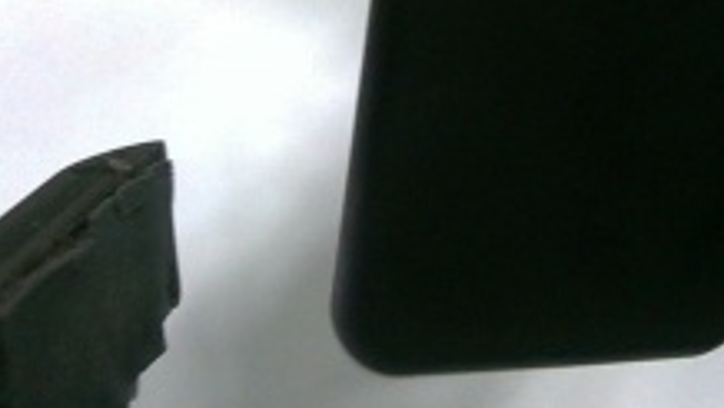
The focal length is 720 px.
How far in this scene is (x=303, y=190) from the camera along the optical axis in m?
0.260

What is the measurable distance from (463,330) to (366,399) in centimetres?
11.7

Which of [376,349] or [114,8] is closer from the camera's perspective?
[376,349]

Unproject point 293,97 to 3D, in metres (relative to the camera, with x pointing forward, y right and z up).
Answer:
(0.288, -0.026, 0.042)

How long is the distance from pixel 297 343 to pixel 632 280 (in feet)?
0.459

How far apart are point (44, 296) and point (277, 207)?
180 millimetres

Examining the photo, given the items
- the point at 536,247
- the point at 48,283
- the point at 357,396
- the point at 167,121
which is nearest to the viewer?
the point at 48,283

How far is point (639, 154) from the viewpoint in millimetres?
91

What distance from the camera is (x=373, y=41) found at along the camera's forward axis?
81mm

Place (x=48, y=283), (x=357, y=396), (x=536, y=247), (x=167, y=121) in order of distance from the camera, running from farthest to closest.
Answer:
(x=167, y=121) > (x=357, y=396) > (x=536, y=247) > (x=48, y=283)

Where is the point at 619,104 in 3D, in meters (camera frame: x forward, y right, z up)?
(0.086, 0.032, 0.012)

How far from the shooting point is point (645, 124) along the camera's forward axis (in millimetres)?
88

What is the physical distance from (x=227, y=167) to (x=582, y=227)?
0.187 m

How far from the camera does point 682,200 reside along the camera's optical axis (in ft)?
0.314

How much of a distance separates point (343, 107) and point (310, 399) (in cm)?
11.9

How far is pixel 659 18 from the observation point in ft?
0.266

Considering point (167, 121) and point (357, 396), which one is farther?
point (167, 121)

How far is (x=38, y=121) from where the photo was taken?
0.274m

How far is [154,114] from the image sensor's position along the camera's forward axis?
27.9 cm

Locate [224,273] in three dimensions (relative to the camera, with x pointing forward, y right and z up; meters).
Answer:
(0.238, -0.044, -0.022)

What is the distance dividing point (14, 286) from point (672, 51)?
7.6 cm

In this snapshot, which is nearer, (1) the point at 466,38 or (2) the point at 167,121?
(1) the point at 466,38

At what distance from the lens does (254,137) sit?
0.274m
